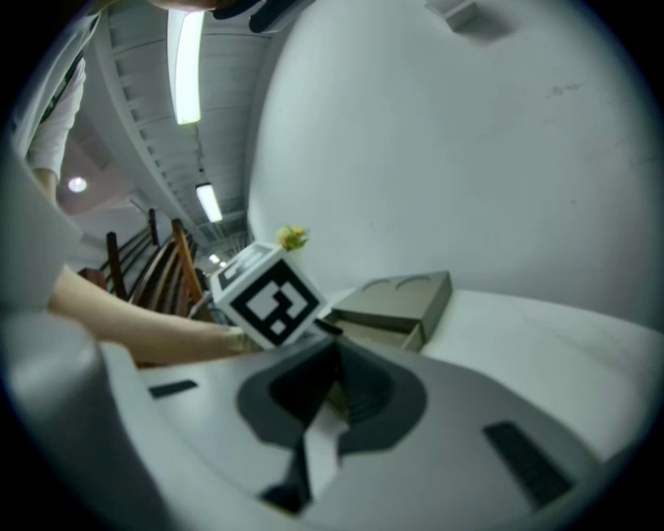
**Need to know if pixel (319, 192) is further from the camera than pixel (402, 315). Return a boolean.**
True

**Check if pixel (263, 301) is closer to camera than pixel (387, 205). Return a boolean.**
True

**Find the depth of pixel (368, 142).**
38.8 cm.

